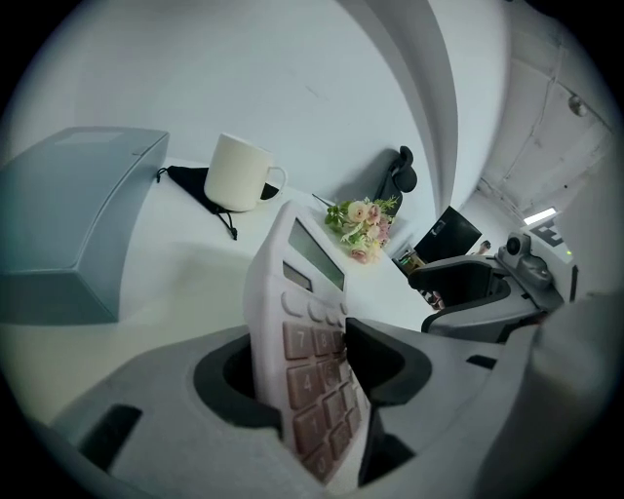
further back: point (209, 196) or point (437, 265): point (209, 196)
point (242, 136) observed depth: 310mm
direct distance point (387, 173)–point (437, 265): 514mm
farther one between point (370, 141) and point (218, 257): point (370, 141)
